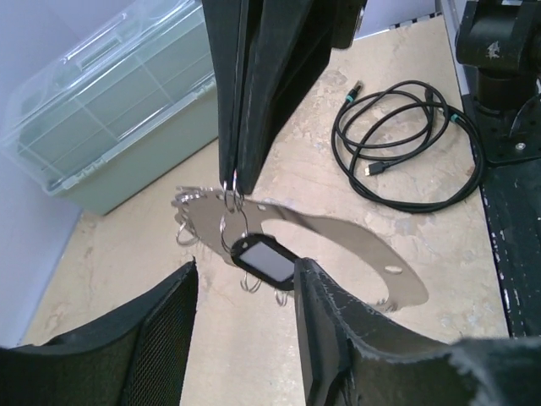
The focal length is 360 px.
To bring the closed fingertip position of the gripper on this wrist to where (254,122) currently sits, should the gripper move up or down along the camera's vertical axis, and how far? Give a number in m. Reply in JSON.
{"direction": "up", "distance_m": 0.055}

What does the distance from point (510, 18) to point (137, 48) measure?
1.515 feet

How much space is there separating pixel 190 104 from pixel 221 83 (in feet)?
1.588

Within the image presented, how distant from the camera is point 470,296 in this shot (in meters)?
0.367

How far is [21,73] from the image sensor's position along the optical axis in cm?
69.6

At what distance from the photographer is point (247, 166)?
141 mm

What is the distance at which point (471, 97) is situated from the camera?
48.8 cm

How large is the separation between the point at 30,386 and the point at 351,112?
0.575 metres

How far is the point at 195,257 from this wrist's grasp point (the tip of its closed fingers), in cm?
41.4

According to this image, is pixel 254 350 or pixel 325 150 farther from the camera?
pixel 325 150

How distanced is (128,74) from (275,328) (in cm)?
41.8

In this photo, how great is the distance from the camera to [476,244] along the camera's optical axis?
0.391 meters

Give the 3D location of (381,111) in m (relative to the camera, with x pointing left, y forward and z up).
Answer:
(-0.168, 0.549, 0.139)

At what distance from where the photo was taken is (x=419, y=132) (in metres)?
0.482

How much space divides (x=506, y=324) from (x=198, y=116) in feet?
1.686

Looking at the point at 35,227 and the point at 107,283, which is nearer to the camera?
the point at 107,283

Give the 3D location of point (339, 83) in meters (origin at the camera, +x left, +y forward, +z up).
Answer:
(-0.118, 0.625, 0.206)

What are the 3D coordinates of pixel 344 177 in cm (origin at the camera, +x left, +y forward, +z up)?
(-10.4, 51.2, 3.6)

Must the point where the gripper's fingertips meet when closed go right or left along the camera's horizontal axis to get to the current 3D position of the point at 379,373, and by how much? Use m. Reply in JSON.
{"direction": "right", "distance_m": 0.024}

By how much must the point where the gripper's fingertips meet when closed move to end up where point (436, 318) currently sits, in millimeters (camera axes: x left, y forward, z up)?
(-178, 221, -93)

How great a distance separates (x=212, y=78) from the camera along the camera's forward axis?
1.903ft

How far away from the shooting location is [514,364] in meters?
0.032

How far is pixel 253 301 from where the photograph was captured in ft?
1.530

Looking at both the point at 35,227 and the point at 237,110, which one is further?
the point at 35,227

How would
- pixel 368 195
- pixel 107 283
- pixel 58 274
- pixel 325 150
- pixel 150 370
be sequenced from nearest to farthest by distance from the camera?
pixel 150 370, pixel 368 195, pixel 325 150, pixel 107 283, pixel 58 274

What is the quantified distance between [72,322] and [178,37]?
475 millimetres

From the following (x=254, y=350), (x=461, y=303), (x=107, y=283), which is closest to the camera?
(x=461, y=303)
